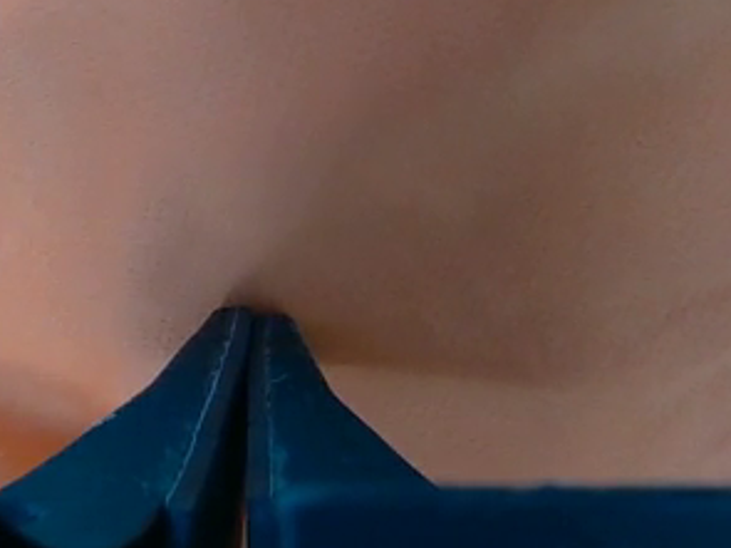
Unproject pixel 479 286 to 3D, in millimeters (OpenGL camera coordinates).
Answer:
(16, -2, -142)

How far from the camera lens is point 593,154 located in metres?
0.131

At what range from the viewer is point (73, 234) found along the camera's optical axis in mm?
145

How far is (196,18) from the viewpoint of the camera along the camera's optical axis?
128 mm

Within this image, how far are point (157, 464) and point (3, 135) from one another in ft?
0.239

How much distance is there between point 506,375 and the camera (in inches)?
5.87

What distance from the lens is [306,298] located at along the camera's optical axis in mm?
144

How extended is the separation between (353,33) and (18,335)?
74 millimetres

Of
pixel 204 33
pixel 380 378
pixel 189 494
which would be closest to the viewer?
pixel 189 494

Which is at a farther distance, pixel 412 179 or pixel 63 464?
pixel 412 179

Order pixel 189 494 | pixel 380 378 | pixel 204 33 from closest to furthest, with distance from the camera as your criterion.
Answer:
1. pixel 189 494
2. pixel 204 33
3. pixel 380 378

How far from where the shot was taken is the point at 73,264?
0.482 ft

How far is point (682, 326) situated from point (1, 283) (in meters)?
0.103

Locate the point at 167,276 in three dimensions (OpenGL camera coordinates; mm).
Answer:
(-30, 0, -146)

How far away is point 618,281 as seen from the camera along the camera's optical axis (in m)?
0.141

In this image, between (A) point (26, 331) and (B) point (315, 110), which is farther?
(A) point (26, 331)

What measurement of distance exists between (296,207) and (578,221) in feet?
0.130

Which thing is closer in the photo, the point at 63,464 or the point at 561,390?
the point at 63,464

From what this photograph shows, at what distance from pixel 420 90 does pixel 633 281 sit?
0.135 feet

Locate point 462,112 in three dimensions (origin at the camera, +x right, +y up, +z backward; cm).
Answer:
(1.3, 2.2, -13.0)

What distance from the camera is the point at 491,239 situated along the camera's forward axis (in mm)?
138

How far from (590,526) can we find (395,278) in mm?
108

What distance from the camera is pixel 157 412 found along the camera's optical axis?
0.326 feet
